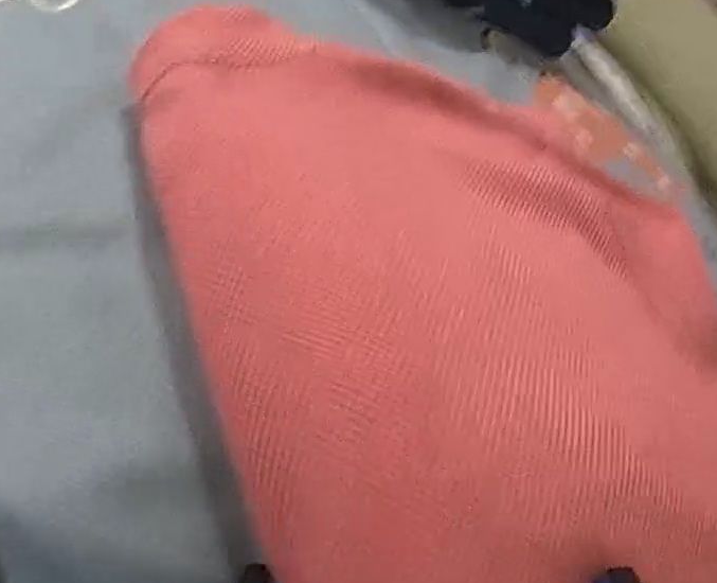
Checking the spot at pixel [168, 92] against the spot at pixel [151, 359], the one with less depth is the spot at pixel [151, 359].
The segment joining the spot at pixel [151, 359] and the spot at pixel [670, 418] has a length of 11 centimetres.
Depth-wise, of the spot at pixel [634, 163] and the spot at pixel [670, 418], the nearer is the spot at pixel [670, 418].
The spot at pixel [427, 384] has a depth from the camera of 11 centimetres.
From the viewpoint of this photo, the spot at pixel [597, 454] is 11 centimetres away.
The spot at pixel [195, 254] sits 13 centimetres from the camera.
